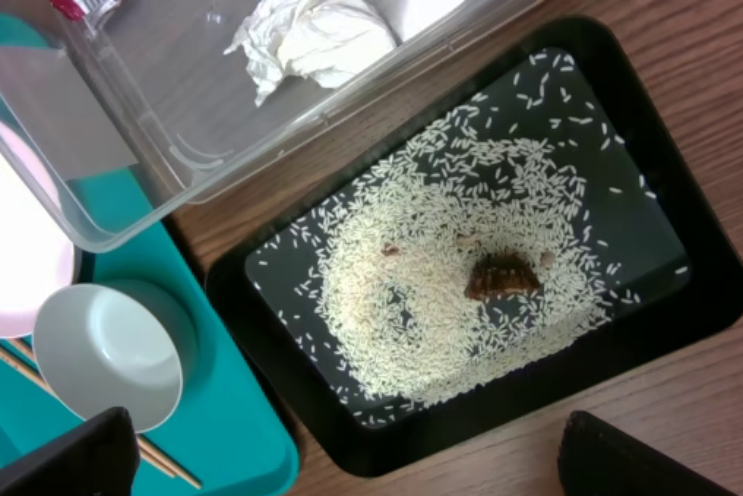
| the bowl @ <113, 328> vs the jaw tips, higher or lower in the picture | higher |
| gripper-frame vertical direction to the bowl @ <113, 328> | down |
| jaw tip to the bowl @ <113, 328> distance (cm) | 34.1 |
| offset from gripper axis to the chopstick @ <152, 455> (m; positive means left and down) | (0.172, 0.258) |
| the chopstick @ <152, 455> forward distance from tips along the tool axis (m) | 0.235 |
